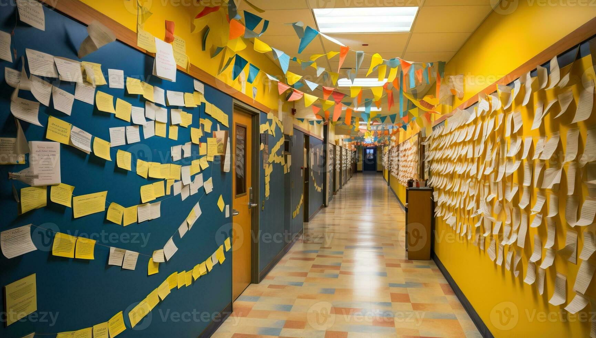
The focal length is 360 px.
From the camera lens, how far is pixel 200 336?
2809 millimetres

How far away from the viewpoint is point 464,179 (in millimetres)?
3594

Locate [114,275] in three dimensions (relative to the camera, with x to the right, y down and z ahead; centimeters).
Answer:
(-90, 53, 179)

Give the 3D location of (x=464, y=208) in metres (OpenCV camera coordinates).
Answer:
(1.67, 0.39, 3.63)

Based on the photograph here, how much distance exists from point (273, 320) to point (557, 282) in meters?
2.31

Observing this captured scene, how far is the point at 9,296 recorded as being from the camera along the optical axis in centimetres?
123

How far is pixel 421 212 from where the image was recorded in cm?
554

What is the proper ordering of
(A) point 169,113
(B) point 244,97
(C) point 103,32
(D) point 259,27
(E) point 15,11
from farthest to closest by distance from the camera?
(B) point 244,97
(D) point 259,27
(A) point 169,113
(C) point 103,32
(E) point 15,11

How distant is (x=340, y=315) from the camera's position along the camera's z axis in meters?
3.46

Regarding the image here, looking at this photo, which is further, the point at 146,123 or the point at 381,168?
the point at 381,168

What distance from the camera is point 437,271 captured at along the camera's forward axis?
15.9 feet

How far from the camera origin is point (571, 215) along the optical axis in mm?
1712

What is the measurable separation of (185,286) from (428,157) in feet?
14.6

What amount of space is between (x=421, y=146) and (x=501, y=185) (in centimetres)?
482

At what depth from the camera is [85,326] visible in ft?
5.24

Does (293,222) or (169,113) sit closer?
(169,113)

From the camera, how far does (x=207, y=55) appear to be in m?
2.85

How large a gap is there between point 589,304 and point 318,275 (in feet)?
11.0

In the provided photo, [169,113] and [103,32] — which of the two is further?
[169,113]

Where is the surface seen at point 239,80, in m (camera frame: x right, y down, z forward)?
(-0.58, -0.87, 3.57)

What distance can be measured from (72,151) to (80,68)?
35 cm

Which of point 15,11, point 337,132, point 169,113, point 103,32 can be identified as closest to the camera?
point 15,11

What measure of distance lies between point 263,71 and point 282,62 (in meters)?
1.02
